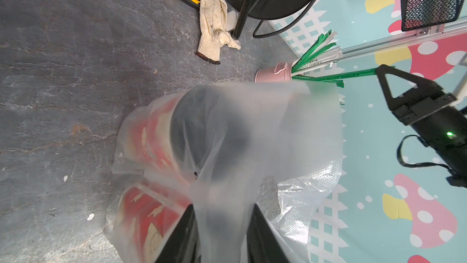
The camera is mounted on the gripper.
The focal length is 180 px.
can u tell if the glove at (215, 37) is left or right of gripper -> Left for the glove at (215, 37).
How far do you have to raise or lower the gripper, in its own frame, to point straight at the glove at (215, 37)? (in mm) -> You'd move 52 millimeters up.
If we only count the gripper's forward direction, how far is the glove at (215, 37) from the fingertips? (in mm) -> Approximately 375 millimeters.
